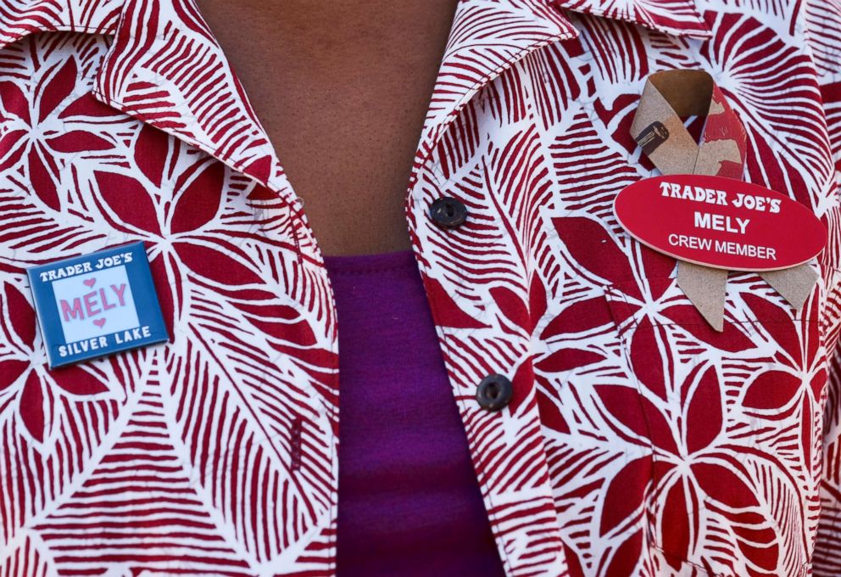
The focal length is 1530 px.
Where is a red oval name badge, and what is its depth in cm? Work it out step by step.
Position in the image: (721, 222)
Edges: (614, 204), (826, 241)
Size in pixels = sqrt((826 - 614)**2 + (241 - 204)**2) = 215 px
Real size ~ 7.5 cm
Distance from the camera = focal length * real size / size in pixels = 1530 * 7.5 / 215 = 53.4 cm
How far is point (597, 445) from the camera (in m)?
0.502
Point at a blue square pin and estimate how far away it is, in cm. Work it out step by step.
Position in the image: (96, 305)
Edges: (38, 318), (155, 293)
Size in pixels = sqrt((155 - 38)**2 + (318 - 293)**2) = 120 px
Real size ~ 3.8 cm
Distance from the camera = focal length * real size / size in pixels = 1530 * 3.8 / 120 = 48.5 cm
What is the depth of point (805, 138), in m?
0.551
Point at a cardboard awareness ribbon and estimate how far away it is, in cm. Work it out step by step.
Position in the image: (702, 161)
Edges: (666, 72), (722, 329)
Size in pixels = sqrt((722 - 666)**2 + (329 - 72)**2) = 263 px
Real size ~ 9.3 cm
Distance from the camera = focal length * real size / size in pixels = 1530 * 9.3 / 263 = 54.1 cm
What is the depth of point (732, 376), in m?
0.517
